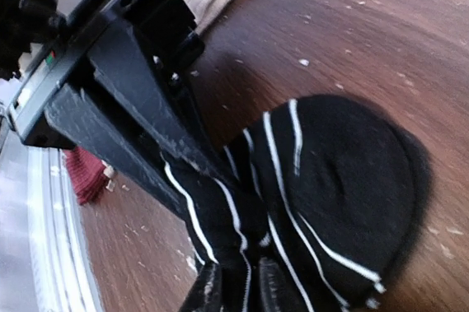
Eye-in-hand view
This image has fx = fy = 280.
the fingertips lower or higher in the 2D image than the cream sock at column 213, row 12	lower
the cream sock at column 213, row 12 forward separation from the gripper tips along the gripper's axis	12 cm
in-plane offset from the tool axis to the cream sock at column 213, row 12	2 cm to the left and 8 cm up
